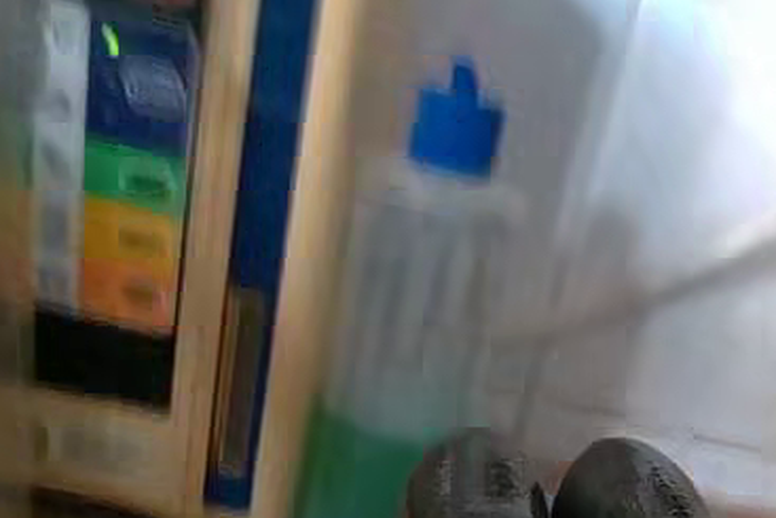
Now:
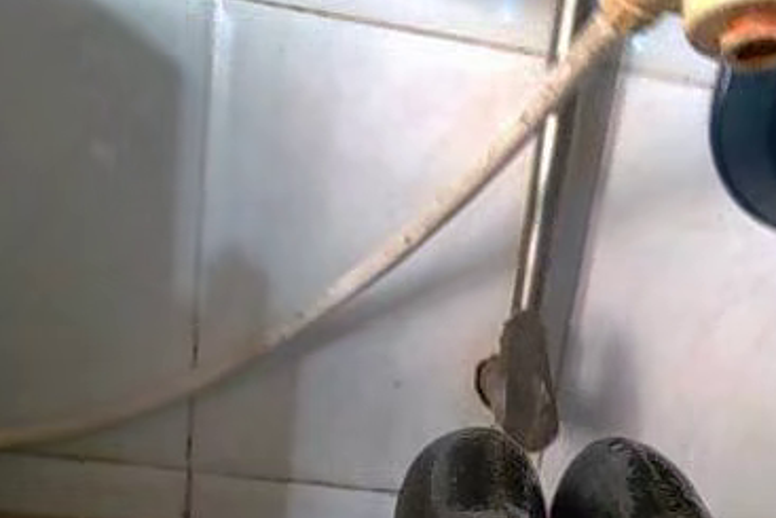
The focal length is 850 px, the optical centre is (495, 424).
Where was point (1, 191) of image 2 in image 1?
hidden
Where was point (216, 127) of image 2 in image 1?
[624, 93]
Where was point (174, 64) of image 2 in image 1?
[599, 33]
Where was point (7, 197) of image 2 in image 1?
hidden
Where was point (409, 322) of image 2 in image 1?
[754, 287]
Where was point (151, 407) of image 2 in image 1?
[515, 339]
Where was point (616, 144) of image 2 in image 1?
out of view
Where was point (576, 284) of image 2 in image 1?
out of view
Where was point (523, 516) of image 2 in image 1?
on the gripper
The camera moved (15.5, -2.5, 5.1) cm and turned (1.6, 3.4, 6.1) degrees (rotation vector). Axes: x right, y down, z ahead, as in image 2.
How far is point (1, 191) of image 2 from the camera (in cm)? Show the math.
Same point in image 1: hidden, so can't triangulate
Depth: about 39.9 cm
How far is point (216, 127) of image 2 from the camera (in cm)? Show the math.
Same point in image 1: (624, 93)
Lens distortion: small
Corrected for the turn = (624, 93) rotated by (-1.6, -3.4, -6.1) degrees = (538, 113)
Disparity in x = 538 - 216 = 322 px
Pixels from centre = 538 - 495 = 43 px
Depth = (focal length * move right - pixels from centre * move ahead) / disparity = (850 * 15.5 - 43 * 5.1) / 322 = (13175 - 219.3) / 322 = 12955.7 / 322 = 40.2 cm
